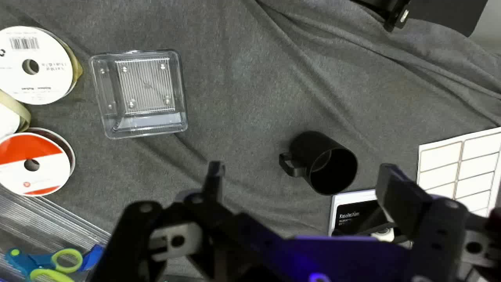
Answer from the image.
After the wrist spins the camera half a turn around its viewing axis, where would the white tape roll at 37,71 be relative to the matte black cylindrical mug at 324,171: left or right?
Right.

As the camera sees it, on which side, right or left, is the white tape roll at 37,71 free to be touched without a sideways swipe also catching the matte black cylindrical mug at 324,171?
Left.

